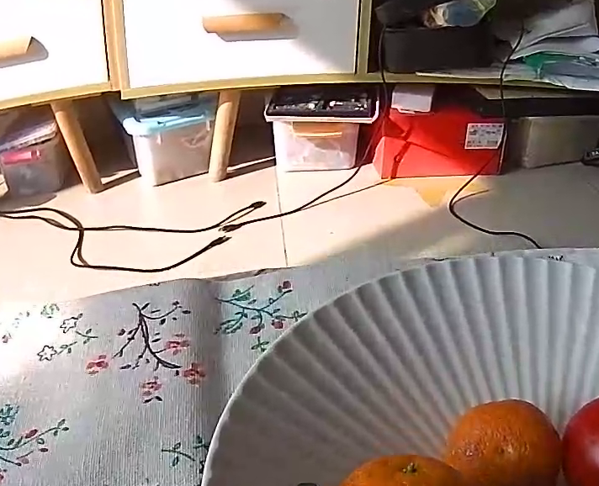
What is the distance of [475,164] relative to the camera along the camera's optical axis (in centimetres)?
109.0

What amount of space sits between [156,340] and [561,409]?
0.164m

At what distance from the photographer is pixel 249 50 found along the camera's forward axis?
0.952 m

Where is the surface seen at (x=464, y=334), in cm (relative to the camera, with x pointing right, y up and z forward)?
(6.0, -3.3, 22.1)

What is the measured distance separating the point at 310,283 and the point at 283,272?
15 mm

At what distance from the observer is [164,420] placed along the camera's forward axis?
0.222 m

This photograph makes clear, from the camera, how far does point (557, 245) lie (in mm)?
929

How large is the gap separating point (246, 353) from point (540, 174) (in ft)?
3.280

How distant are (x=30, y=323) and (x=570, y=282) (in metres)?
0.239

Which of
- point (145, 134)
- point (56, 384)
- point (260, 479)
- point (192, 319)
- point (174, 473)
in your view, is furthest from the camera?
point (145, 134)

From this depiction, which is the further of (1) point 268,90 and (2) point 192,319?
(1) point 268,90

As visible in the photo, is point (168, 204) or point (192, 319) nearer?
point (192, 319)

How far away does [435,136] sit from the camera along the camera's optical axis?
3.485ft

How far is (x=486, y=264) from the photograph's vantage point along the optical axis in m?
0.236

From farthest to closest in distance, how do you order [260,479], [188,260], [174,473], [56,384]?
[188,260]
[56,384]
[174,473]
[260,479]

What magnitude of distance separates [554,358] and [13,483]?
20.7 cm

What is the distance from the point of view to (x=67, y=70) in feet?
3.068

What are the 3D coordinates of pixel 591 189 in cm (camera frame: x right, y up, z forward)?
(53.1, 11.4, 107.4)

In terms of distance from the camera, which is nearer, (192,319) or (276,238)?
(192,319)

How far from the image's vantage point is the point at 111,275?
883mm

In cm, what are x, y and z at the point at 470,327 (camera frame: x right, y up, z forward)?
(6.2, -3.0, 22.2)

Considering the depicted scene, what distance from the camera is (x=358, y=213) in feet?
3.306

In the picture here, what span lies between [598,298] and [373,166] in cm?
91.9
